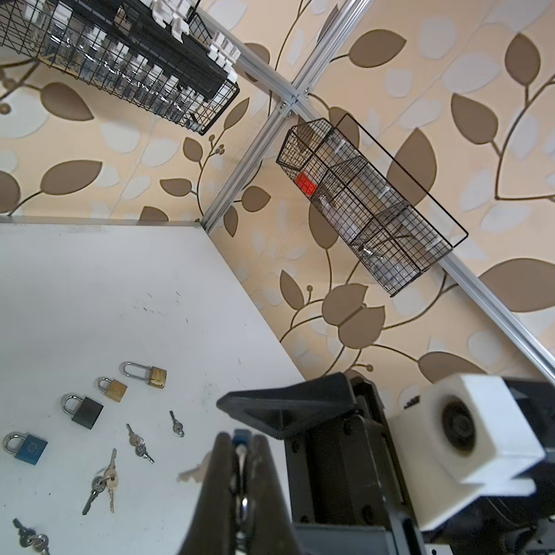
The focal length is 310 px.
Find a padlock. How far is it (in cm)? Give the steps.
Pixel: (89, 409)
Edge pixels: (62, 400), (97, 417)
Size in pixels = √((97 - 62)² + (417 - 400)²) = 39 px
Actual size ≈ 5.3 cm
Distance from the camera = focal length × actual size / size in pixels = 310 × 5.3 / 39 = 42.1 cm
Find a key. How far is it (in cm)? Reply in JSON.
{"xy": [98, 484], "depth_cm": 38.7}
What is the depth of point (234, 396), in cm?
15.8
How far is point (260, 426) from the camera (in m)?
0.17
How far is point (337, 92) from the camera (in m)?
0.73
